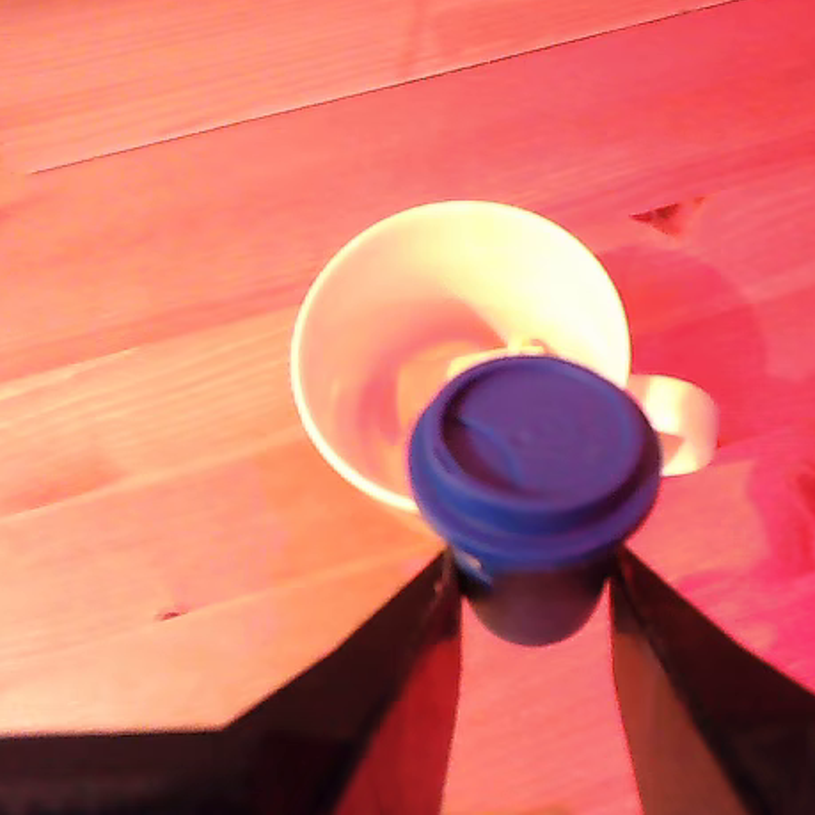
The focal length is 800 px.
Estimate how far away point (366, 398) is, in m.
0.237
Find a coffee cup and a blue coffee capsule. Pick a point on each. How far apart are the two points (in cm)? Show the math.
Coffee cup: at (441, 347), depth ~ 25.7 cm
Blue coffee capsule: at (535, 467), depth ~ 9.2 cm
Difference across the image ~ 3.3 cm
Depth difference = 25.7 - 9.2 = 16.5 cm
Straight-line distance = sqrt(difference across the image**2 + depth difference**2) = sqrt(3.3**2 + 16.5**2) = 16.8 cm
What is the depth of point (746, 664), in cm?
8.8
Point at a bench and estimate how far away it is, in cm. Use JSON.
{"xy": [139, 409], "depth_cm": 26.7}
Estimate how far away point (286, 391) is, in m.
0.269
